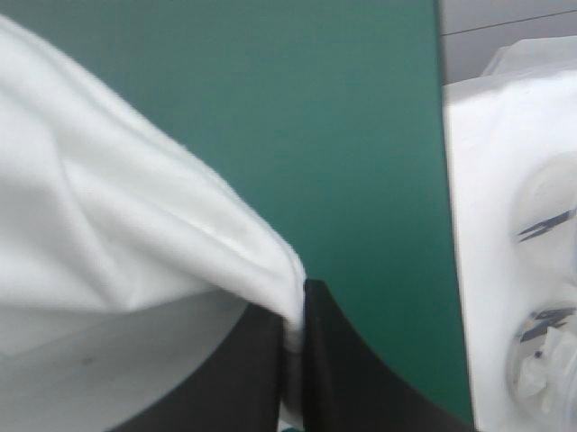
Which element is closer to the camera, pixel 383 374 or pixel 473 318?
pixel 383 374

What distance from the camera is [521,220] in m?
0.34

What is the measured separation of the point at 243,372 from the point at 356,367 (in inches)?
0.77

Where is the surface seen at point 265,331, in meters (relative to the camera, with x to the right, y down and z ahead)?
(-0.004, 0.028, 0.090)

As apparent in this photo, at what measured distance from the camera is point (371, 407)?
65 mm

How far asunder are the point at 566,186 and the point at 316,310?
332 mm

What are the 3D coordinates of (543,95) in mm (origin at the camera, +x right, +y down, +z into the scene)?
(189, -74, 332)

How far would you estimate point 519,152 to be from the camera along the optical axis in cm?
33.1

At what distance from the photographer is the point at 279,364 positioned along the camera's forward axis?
0.293ft

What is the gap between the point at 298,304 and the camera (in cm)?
10.4

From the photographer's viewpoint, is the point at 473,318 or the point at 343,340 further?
the point at 473,318

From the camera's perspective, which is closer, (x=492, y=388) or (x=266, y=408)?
(x=266, y=408)

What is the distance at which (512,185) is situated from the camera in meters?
0.33

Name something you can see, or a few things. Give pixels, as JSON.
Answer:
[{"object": "T-shirt", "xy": [109, 234]}]

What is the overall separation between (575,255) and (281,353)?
0.36 metres

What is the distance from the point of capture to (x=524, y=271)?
0.35 metres

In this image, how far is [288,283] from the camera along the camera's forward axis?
11.1cm

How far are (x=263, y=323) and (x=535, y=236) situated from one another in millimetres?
323
